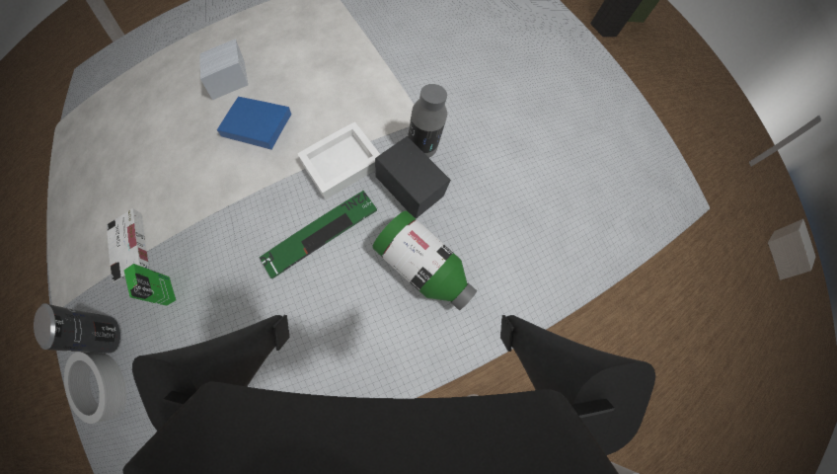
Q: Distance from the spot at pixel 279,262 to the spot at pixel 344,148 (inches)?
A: 6.7
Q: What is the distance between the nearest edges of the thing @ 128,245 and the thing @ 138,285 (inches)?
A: 1.0
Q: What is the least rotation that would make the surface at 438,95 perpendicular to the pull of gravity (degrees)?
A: 0
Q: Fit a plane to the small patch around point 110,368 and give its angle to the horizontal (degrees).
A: 90
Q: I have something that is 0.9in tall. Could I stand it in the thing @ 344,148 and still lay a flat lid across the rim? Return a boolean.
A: False
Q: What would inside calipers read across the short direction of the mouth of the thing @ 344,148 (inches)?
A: 2.0
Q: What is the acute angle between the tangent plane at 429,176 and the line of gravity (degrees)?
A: 90
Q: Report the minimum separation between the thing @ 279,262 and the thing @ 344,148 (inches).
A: 0.7
